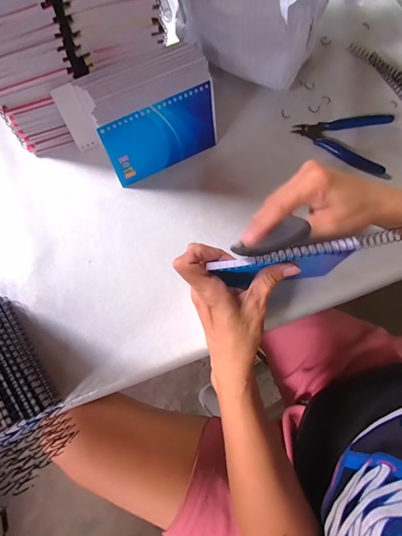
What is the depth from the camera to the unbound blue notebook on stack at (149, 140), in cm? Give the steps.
Edges: (108, 158), (214, 112)
Actual size across the view ≈ 13.2 cm
Apparent size = √((214 - 108)² + (158 - 112)²) = 116 px
Focal length ≈ 300 px
Depth = focal length × actual size / apparent size = 300 × 13.2 / 116 = 34.1 cm
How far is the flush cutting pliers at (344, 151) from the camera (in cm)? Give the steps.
Edges: (292, 127), (385, 173)
Actual size across the view ≈ 13.6 cm
Apparent size = √((385 - 292)² + (173 - 127)²) = 104 px
Depth = focal length × actual size / apparent size = 300 × 13.6 / 104 = 39.2 cm
